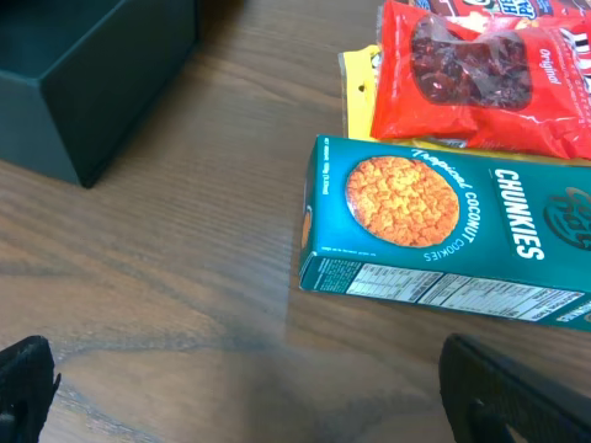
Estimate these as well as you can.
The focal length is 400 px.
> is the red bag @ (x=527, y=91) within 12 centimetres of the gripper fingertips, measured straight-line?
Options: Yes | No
No
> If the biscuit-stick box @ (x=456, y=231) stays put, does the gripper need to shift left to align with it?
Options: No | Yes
No
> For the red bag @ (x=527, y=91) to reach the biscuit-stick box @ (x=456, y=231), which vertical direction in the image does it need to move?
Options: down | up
down
